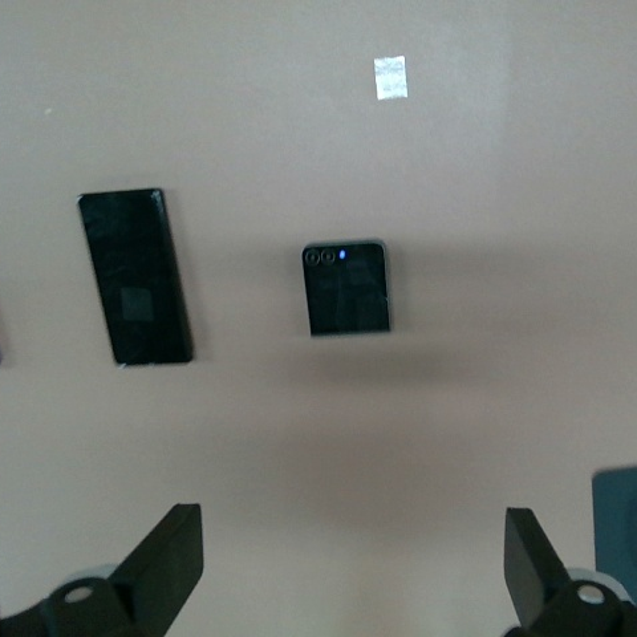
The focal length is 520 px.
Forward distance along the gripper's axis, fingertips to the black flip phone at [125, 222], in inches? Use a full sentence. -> In the pointing direction, the distance still to close between the jaws and the black flip phone at [125, 222] is 11.2 in.
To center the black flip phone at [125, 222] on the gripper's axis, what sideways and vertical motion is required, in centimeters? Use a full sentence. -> To line the gripper up with the black flip phone at [125, 222] in its own frame, it should move 21.5 cm left and 12.5 cm up.
